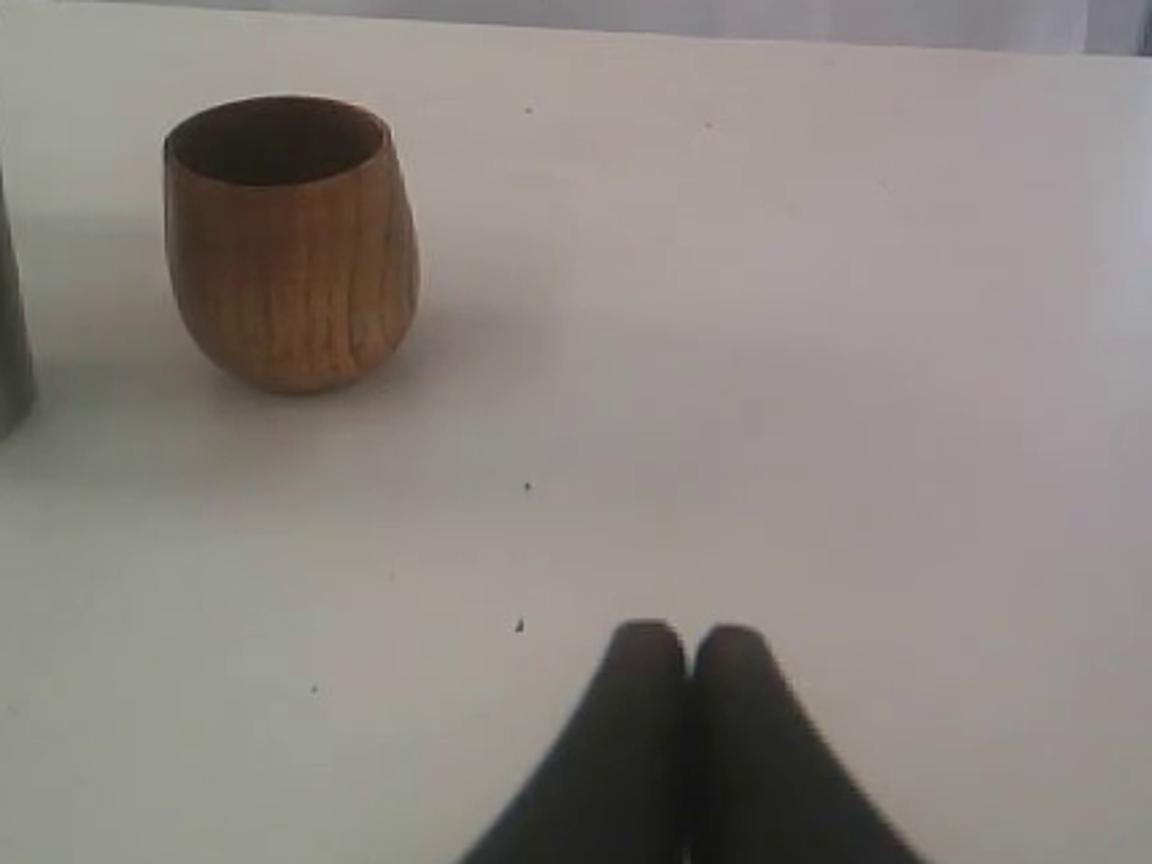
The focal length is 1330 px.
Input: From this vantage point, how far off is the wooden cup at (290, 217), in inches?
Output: 16.3
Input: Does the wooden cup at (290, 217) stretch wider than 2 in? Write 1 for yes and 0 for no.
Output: 1
